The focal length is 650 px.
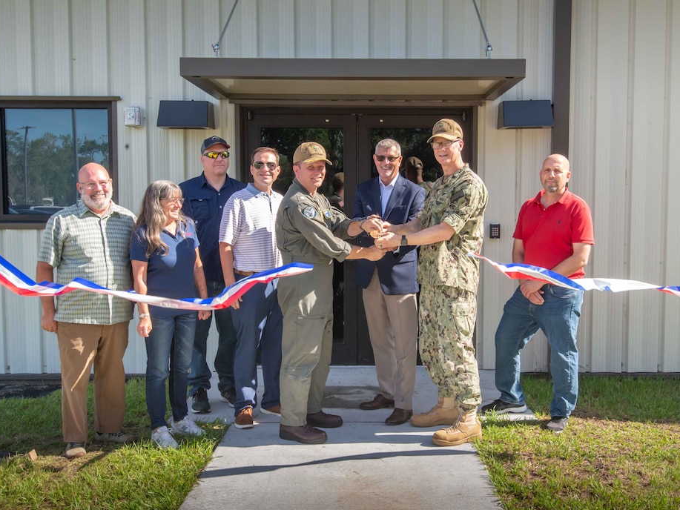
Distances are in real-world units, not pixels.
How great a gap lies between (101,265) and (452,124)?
235 centimetres

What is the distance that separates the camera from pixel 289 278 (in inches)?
166

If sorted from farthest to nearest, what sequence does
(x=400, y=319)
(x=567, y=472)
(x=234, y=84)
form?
(x=234, y=84) → (x=400, y=319) → (x=567, y=472)

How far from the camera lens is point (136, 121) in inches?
228

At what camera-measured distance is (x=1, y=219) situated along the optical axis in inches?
238

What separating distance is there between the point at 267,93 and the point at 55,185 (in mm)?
2137

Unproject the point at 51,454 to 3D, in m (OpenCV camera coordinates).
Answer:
(-1.81, 1.26, 4.16)

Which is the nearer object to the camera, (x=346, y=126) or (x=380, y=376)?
(x=380, y=376)

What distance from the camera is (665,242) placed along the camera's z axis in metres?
5.84

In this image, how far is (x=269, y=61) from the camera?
487cm

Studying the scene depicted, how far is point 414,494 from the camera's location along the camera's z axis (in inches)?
139

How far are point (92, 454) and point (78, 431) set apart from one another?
7.0 inches

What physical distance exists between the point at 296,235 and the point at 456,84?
209 cm

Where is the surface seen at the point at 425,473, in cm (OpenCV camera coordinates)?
(49, 127, 377)

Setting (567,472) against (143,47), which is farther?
(143,47)

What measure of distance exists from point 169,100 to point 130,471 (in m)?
3.34

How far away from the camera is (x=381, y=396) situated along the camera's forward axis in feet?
16.3

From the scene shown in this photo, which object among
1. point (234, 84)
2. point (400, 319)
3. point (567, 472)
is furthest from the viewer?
point (234, 84)

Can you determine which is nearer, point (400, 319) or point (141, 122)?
point (400, 319)

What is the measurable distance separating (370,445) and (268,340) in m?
1.10

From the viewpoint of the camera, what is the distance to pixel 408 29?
5.82m

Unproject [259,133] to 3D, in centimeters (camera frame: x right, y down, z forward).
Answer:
(-75, -113, 609)

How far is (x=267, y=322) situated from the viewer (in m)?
4.80
